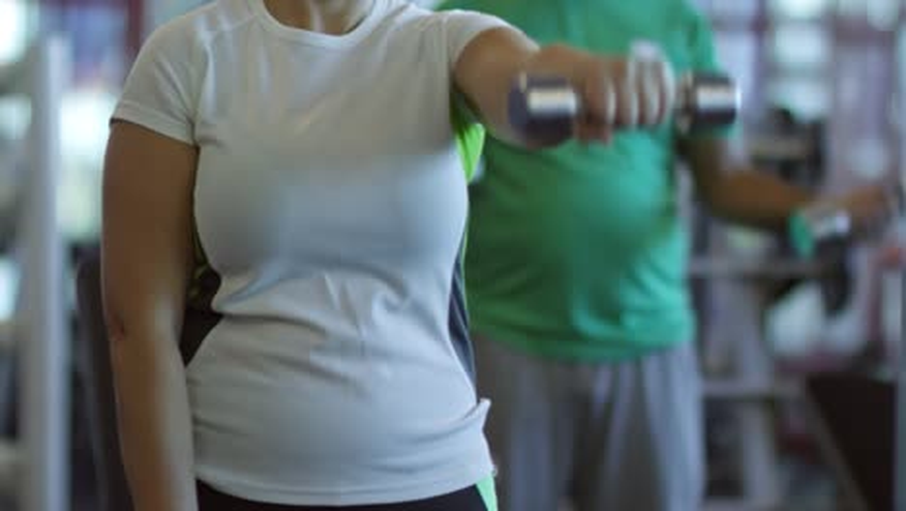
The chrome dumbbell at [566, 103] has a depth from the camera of 1.60 m.
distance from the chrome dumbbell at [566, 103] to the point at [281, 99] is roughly 0.36 m
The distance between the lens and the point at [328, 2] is 1.93 m.
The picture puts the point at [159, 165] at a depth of 1.89 m.
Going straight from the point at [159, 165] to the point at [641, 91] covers 0.49 m.
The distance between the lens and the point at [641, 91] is 1.64 m.
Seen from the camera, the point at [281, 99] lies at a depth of 1.87 m.
